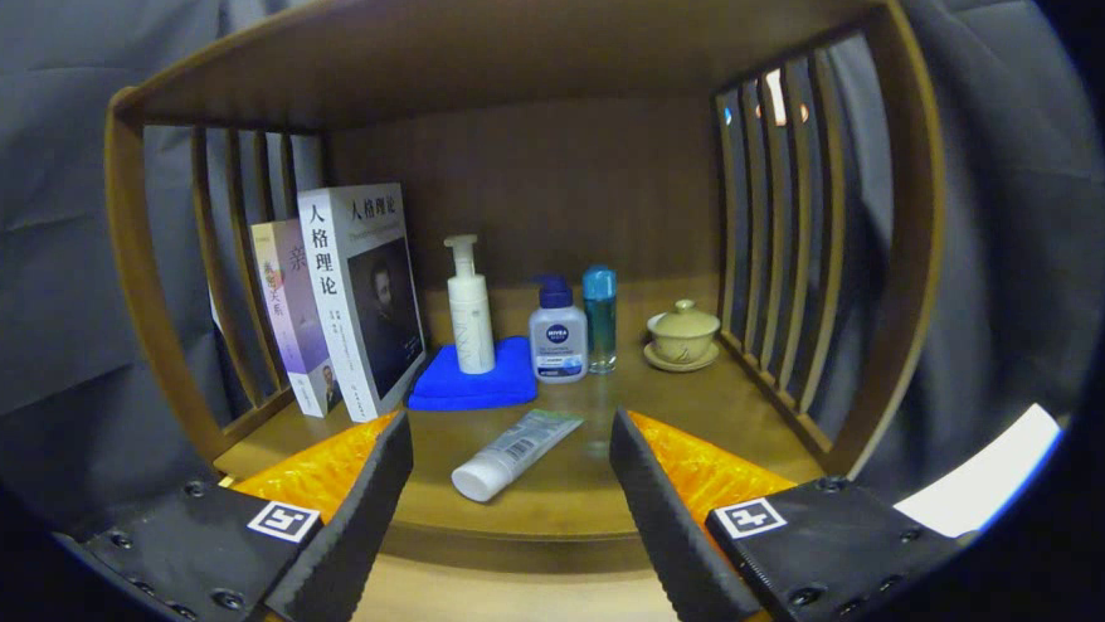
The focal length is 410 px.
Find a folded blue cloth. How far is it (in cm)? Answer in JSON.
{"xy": [472, 383], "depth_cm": 41.3}
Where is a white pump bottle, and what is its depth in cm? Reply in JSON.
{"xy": [470, 305], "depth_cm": 44.3}
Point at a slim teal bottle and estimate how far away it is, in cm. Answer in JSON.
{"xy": [599, 316], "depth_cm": 43.6}
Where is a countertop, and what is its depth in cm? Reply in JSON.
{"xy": [570, 497], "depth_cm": 25.5}
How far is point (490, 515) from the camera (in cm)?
24.2
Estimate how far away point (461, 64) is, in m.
0.320
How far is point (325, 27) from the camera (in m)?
0.194
